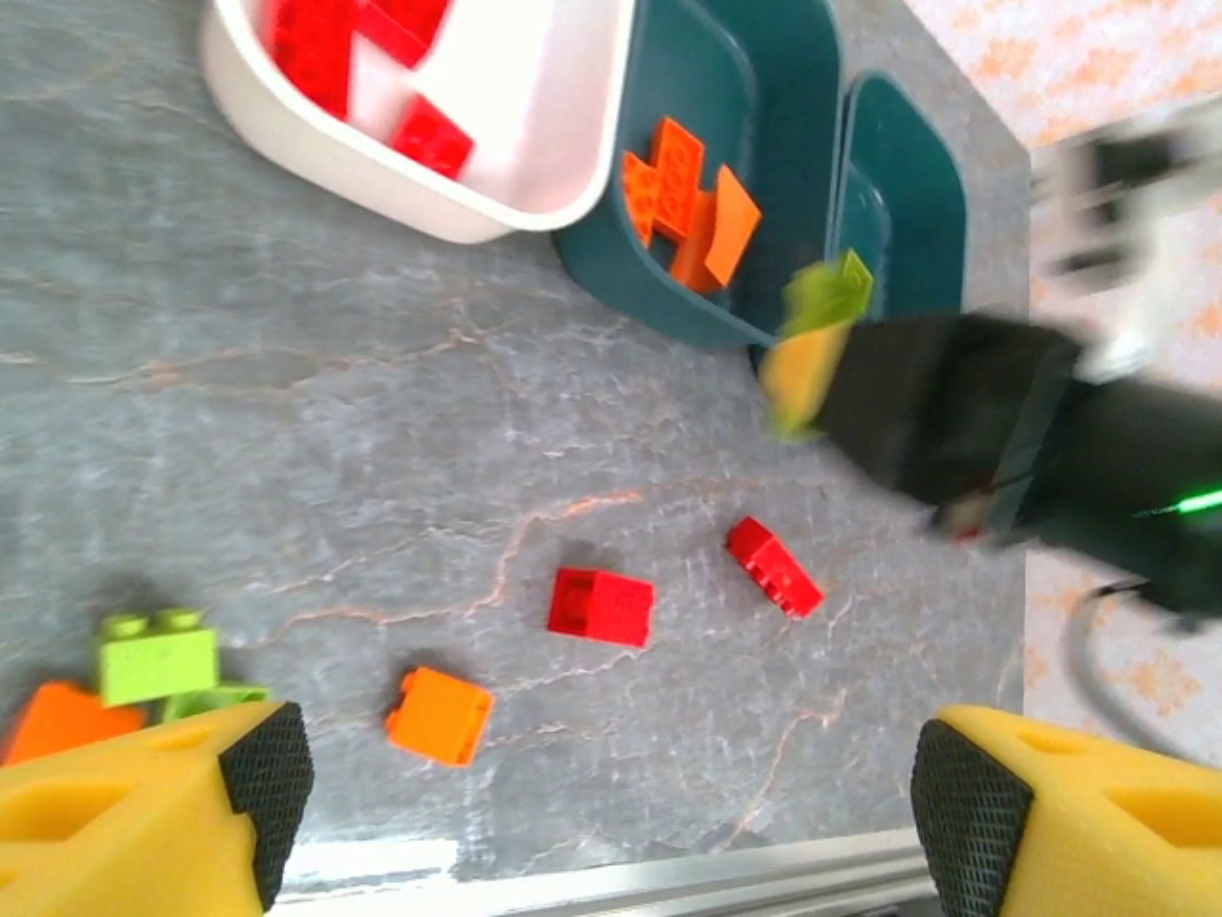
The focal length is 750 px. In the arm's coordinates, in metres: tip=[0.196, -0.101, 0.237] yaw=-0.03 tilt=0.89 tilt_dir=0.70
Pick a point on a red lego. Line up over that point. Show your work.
Red lego: at (757, 549)
Going straight down, the gripper lands at: (198, 615)
Gap right in the image ≈ 0.290 m
Gap up in the image ≈ 0.014 m
Image right, in the arm's axes = (cos(yaw), sin(yaw)) = (cos(-0.03), sin(-0.03)) = (1.000, -0.030)
Image up, in the arm's axes = (-sin(yaw), cos(yaw)) = (0.030, 1.000)
Move = gap right × image right + gap up × image up = 0.290 × (1.000, -0.030) + 0.014 × (0.030, 1.000) = (0.290, 0.005) m
New position = tip + move = (0.196, -0.101) + (0.290, 0.005) = (0.486, -0.096) m
Distance to move = √(0.290² + 0.005²) = 0.290 m
Lined up to begin with (within 0.02 m)? 0.290 ≥ 0.02, so no
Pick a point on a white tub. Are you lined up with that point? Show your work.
White tub: at (524, 71)
Going straight down, the gripper lands at: (198, 615)
Gap right in the image ≈ 0.144 m
Gap up in the image ≈ 0.257 m
Image right, in the arm's axes = (cos(yaw), sin(yaw)) = (cos(-0.03), sin(-0.03)) = (1.000, -0.030)
Image up, in the arm's axes = (-sin(yaw), cos(yaw)) = (0.030, 1.000)
Move = gap right × image right + gap up × image up = 0.144 × (1.000, -0.030) + 0.257 × (0.030, 1.000) = (0.152, 0.253) m
New position = tip + move = (0.196, -0.101) + (0.152, 0.253) = (0.348, 0.152) m
Distance to move = √(0.152² + 0.253²) = 0.295 m
Lined up (within 0.02 m)? 0.295 ≥ 0.02, so no
